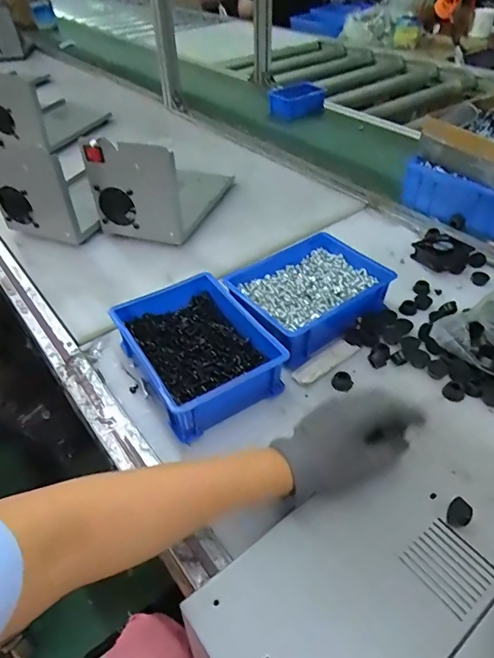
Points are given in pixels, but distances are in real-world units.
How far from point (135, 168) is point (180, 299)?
236 millimetres

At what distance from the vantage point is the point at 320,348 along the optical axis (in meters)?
0.585

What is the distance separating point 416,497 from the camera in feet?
1.384

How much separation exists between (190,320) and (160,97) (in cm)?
104.1

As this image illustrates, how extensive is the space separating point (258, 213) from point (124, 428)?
53.2 centimetres

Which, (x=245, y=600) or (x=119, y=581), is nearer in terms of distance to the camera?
(x=245, y=600)

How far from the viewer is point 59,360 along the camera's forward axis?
0.592m

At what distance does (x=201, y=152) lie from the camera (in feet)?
3.644

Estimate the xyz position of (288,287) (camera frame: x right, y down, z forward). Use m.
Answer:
(0.058, -0.058, 0.625)

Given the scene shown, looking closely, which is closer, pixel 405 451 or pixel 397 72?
pixel 405 451

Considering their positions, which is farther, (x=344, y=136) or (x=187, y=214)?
(x=344, y=136)

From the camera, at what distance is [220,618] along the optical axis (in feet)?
1.168

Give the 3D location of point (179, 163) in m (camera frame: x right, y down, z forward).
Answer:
(-0.168, -0.410, 1.106)

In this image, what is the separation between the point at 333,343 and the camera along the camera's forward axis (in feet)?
1.915

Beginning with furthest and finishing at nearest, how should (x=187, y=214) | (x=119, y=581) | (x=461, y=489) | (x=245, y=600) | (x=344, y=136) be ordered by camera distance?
(x=344, y=136), (x=119, y=581), (x=187, y=214), (x=461, y=489), (x=245, y=600)

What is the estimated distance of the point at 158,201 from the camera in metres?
0.735

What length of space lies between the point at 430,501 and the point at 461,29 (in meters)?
2.263

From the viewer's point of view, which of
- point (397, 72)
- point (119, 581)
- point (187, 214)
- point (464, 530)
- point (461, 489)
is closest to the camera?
point (464, 530)

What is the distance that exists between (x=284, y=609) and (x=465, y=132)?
74.7 cm

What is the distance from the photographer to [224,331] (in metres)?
0.575

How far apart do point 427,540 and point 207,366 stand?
0.289 m

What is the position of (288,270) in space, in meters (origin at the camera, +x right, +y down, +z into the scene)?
(0.060, -0.085, 0.648)

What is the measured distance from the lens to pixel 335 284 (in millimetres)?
630
